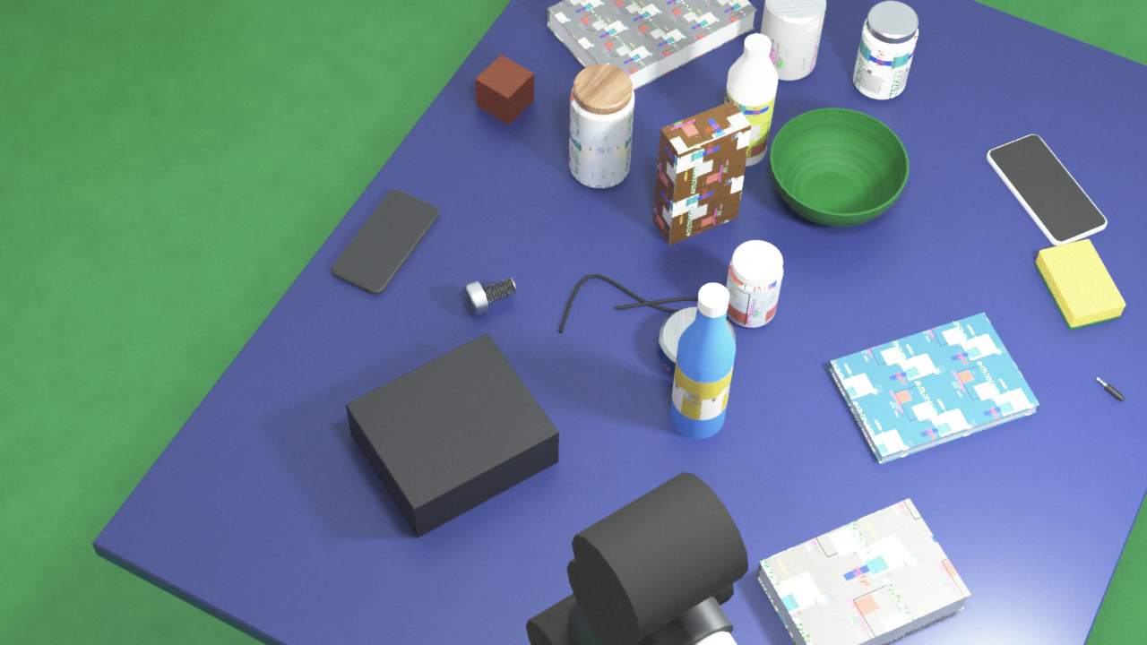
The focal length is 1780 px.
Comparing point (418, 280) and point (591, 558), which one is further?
point (418, 280)

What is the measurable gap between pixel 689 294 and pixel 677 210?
98 mm

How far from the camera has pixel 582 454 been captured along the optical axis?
1.929 m

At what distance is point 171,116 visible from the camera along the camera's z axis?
315.3 centimetres

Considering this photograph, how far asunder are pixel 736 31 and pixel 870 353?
50.8 cm

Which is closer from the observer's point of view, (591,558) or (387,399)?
(591,558)

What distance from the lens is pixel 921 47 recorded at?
227.0 cm

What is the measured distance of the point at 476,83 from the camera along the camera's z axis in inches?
85.40

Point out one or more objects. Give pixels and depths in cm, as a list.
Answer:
- jar (601,125): 203.2 cm
- can (793,35): 216.2 cm

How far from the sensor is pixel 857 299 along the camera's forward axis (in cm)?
204.9

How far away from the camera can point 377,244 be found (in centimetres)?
207.3

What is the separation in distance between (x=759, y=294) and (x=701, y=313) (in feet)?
0.664

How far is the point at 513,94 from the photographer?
2.152 meters

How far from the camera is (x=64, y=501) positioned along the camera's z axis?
8.923 feet

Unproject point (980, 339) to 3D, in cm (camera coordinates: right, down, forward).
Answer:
(45.8, 2.0, 200.1)

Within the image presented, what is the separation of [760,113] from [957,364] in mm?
371

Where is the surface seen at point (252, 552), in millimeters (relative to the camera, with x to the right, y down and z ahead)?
(-335, 240, 1858)

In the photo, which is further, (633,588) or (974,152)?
(974,152)
